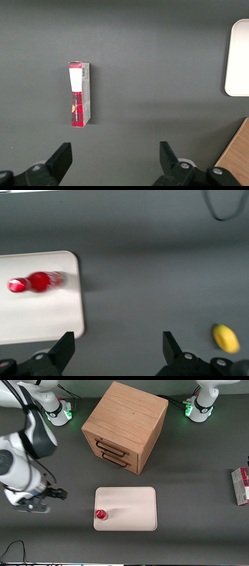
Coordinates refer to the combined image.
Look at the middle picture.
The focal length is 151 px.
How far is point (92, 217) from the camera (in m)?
0.44
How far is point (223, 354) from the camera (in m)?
0.48
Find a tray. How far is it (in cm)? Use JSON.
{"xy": [43, 314], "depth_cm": 44.9}
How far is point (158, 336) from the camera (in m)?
0.47
